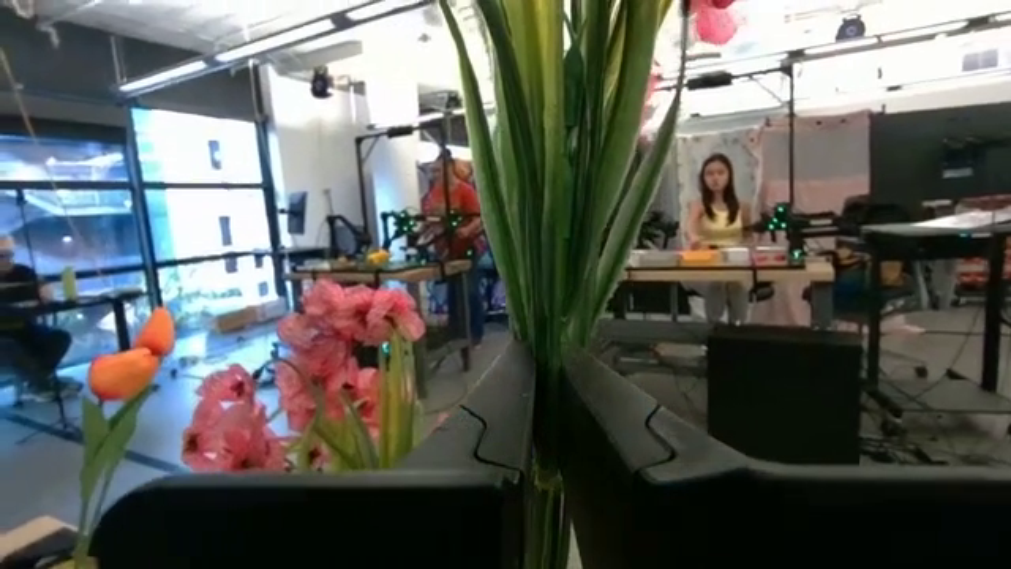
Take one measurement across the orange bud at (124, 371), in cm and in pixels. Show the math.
Actual size ≈ 3.5 cm
Edge pixels: (124, 353), (124, 399)
Size in pixels = 399 - 353 = 46 px
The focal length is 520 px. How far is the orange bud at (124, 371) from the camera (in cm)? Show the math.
Depth = focal length * actual size / size in pixels = 520 * 3.5 / 46 = 39.6 cm
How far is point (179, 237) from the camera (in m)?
4.583
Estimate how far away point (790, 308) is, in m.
2.768
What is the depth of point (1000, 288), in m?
2.501
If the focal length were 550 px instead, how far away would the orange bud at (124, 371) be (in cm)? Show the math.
Depth = focal length * actual size / size in pixels = 550 * 3.5 / 46 = 41.8 cm
